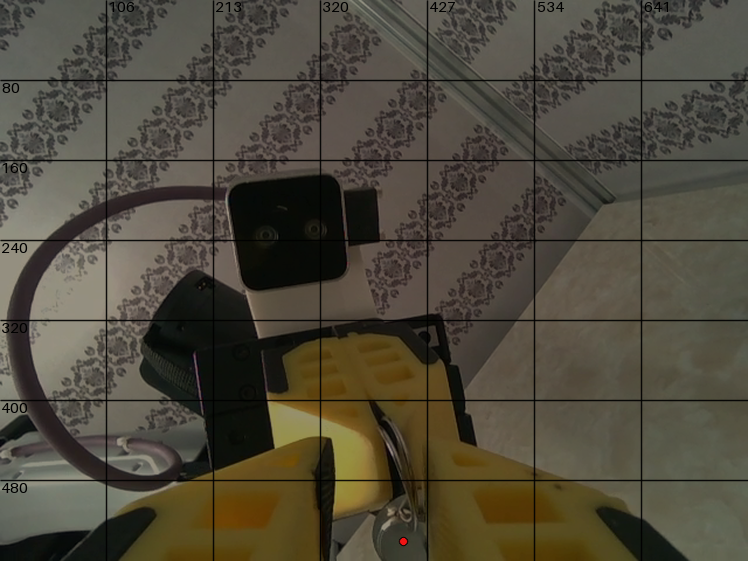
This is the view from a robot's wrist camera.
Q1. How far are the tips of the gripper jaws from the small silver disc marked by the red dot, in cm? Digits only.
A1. 2.4

